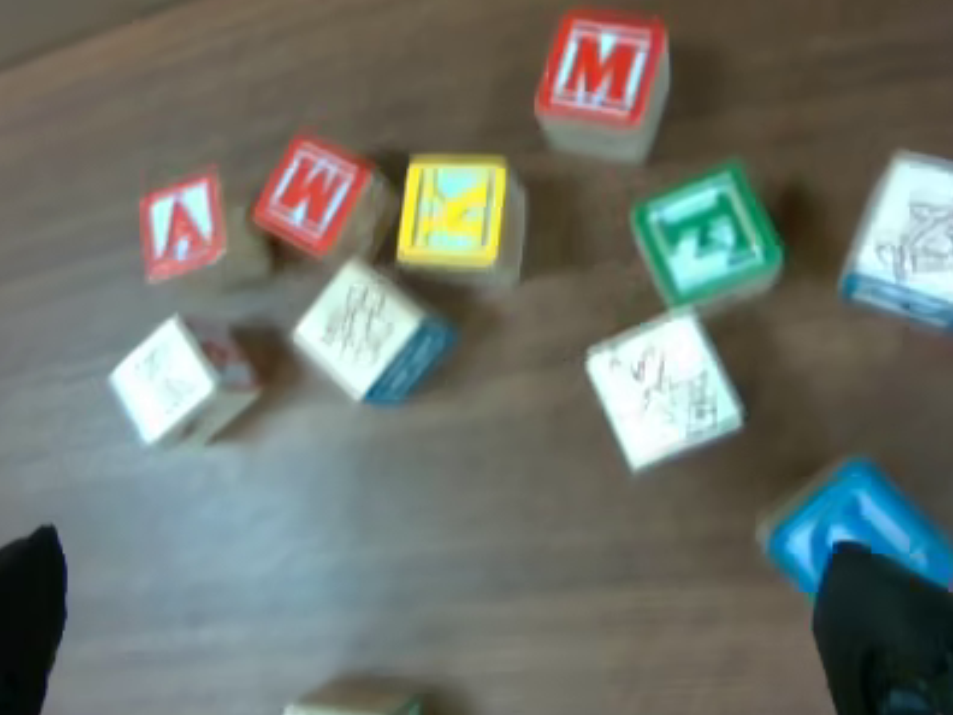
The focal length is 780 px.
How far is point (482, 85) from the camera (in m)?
0.26
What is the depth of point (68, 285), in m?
0.30
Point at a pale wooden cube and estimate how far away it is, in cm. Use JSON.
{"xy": [184, 381], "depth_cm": 24.3}
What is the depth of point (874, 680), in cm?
8.2
